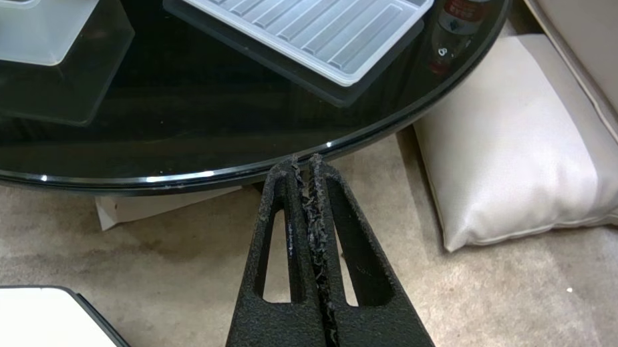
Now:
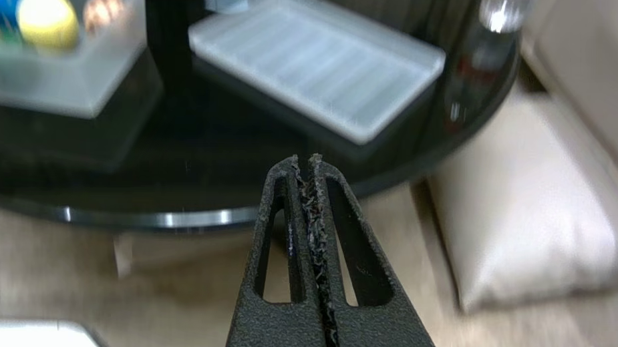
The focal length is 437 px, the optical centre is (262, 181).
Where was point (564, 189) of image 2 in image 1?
[549, 129]
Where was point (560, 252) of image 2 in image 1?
[544, 194]
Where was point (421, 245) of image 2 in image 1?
[406, 189]
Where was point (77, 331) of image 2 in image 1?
[63, 295]
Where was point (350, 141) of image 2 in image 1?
[334, 84]
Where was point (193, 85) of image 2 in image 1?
[165, 30]
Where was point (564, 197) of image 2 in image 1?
[549, 137]
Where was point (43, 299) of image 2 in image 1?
[27, 259]
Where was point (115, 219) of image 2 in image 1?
[89, 180]
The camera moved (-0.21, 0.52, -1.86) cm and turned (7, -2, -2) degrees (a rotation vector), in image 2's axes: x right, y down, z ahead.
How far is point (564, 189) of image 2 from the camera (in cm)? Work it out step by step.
Same point in image 1: (549, 129)
Lens distortion: small
Without the rotation = (549, 129) rotated by (-7, 2, 2) degrees = (570, 193)
Disparity in x = 570 - 564 = 6 px, too small to triangulate
Estimated depth ≈ 77.1 cm
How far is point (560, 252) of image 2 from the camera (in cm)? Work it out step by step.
Same point in image 1: (544, 194)
Lens distortion: small
Without the rotation = (544, 194) rotated by (-7, 2, 2) degrees = (568, 259)
Disparity in x = 568 - 560 = 8 px, too small to triangulate
Estimated depth ≈ 70.9 cm
